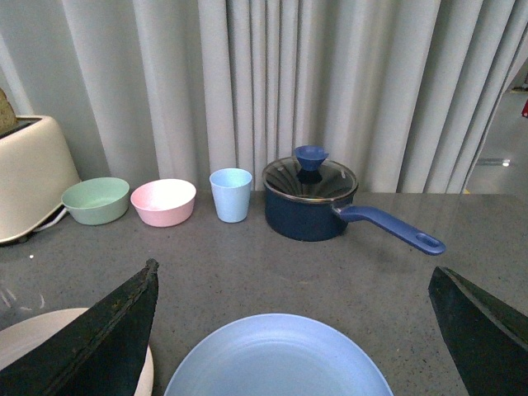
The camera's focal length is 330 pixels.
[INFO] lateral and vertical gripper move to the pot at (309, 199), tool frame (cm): 6.2 right, 18.7 down
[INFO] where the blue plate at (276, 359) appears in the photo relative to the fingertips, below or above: below
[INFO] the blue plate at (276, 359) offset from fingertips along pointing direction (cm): 15.4
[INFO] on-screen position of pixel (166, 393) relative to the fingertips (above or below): below
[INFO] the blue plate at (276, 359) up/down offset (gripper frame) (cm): 26.8 down
